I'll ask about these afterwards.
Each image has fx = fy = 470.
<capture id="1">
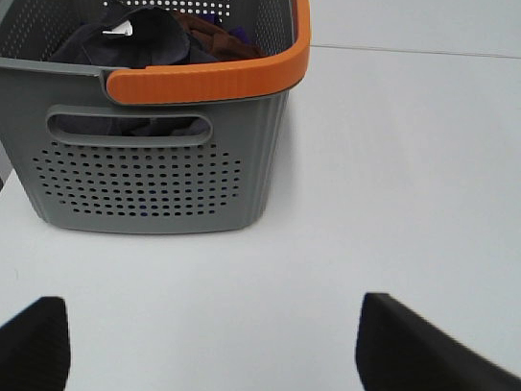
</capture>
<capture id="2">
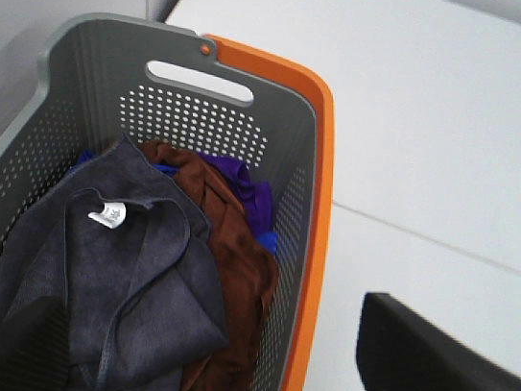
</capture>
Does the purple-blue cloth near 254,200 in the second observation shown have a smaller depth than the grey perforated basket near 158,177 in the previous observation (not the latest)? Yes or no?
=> no
